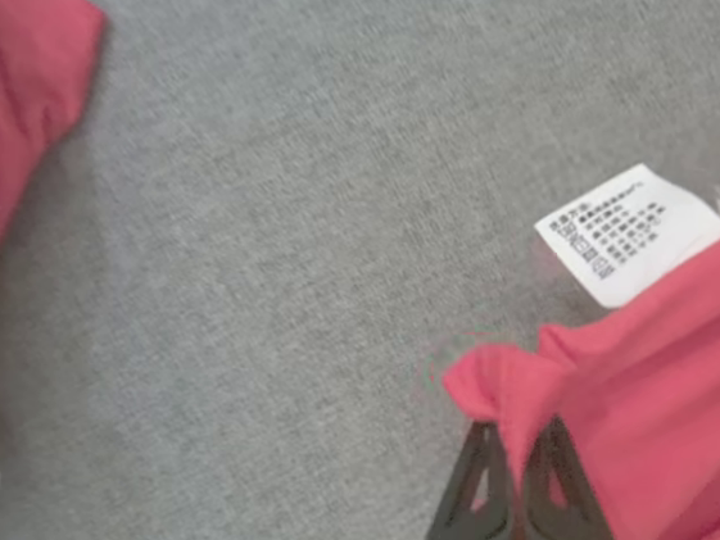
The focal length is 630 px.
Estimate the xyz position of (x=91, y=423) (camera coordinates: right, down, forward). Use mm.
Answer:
(-64, 38, 167)

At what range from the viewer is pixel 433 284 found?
0.536ft

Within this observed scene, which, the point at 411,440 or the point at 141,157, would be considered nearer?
the point at 411,440

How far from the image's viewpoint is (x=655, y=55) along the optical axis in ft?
0.55

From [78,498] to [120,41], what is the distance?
0.12 metres

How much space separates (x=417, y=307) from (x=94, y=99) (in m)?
0.10

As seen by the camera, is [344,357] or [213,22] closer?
[344,357]

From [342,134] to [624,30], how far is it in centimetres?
8.2

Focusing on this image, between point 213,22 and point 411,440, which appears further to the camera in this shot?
point 213,22

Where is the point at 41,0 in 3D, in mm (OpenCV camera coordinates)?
(-76, -65, 185)

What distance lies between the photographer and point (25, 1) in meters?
0.18

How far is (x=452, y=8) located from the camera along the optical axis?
17.8 cm

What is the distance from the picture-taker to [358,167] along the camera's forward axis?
6.76 inches

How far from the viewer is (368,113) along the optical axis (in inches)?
6.86

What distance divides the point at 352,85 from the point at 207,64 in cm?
3.7

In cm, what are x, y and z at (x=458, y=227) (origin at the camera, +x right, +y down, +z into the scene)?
(2.5, -1.1, 16.5)

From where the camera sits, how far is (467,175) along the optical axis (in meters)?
0.17

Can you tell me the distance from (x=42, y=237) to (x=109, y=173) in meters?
0.02

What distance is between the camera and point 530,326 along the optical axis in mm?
159

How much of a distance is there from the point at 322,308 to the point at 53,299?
0.211 ft

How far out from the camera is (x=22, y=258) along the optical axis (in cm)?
17.6
